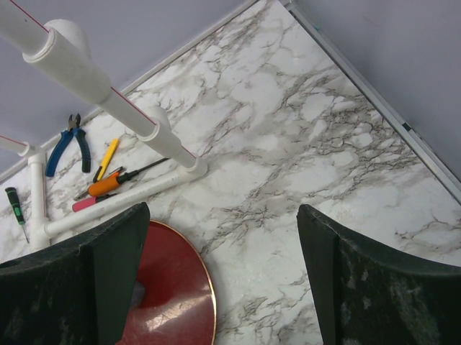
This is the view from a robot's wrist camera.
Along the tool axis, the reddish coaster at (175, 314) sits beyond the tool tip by 3.8 centimetres.
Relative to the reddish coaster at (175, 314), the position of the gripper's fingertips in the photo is higher.
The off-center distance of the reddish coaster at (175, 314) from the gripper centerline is 8.6 centimetres to the left.
